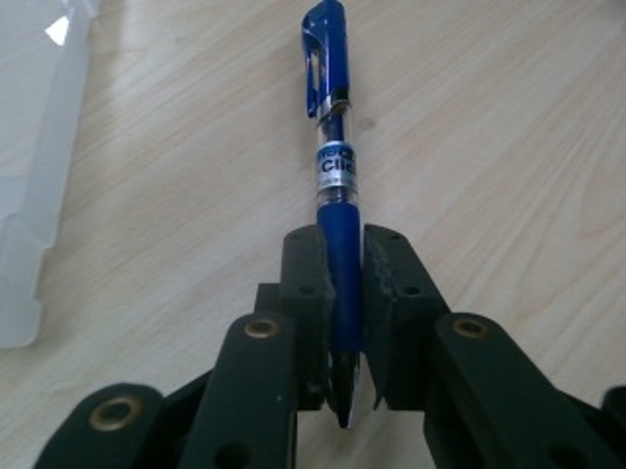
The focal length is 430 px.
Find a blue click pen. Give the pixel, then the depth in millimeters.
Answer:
(337, 176), 114 millimeters

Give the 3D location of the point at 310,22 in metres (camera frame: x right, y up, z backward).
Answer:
(-0.001, 0.078, -0.155)

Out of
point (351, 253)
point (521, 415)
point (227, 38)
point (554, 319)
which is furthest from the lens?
point (227, 38)

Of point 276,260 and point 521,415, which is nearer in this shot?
point 521,415

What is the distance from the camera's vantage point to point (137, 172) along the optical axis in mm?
140

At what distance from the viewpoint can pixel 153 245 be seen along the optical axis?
0.129 m

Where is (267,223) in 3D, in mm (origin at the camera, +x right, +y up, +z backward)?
(-15, 3, -135)

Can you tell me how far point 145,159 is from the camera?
0.470 ft

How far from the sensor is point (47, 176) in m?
0.132

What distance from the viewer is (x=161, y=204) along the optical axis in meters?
0.136

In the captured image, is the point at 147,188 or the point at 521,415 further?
the point at 147,188

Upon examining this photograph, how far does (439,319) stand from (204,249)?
0.258 feet

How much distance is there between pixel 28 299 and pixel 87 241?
23mm

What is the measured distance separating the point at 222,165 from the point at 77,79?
0.069 m

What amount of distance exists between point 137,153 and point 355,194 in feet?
0.260

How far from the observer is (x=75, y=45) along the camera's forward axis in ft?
0.542

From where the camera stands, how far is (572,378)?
12.0 centimetres

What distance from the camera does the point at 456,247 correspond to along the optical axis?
5.38 inches
